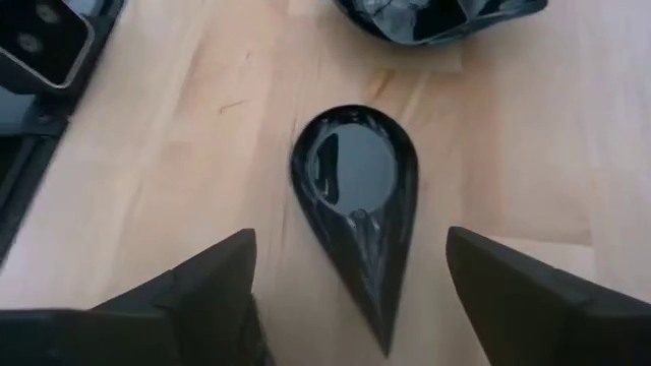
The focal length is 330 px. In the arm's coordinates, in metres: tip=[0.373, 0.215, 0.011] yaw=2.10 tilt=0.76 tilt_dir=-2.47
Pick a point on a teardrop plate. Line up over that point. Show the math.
Teardrop plate: at (355, 193)
Spot straight below the gripper: (354, 240)
Error right in the image ~ 0.001 m
Error up in the image ~ 0.019 m
Image right, in the arm's axes = (cos(yaw), sin(yaw)) = (cos(2.10), sin(2.10)) = (-0.505, 0.863)
Image up, in the arm's axes = (-sin(yaw), cos(yaw)) = (-0.863, -0.505)
Move = error right * image right + error up * image up = 0.001 * (-0.505, 0.863) + 0.019 * (-0.863, -0.505) = (-0.017, -0.009) m
Goal = tip + move = (0.373, 0.215) + (-0.017, -0.009) = (0.356, 0.206) m
Distance to move = sqrt((-0.017)**2 + (-0.009)**2) = 0.019 m
Lined up already (within 0.02 m)? 0.019 < 0.02, so yes
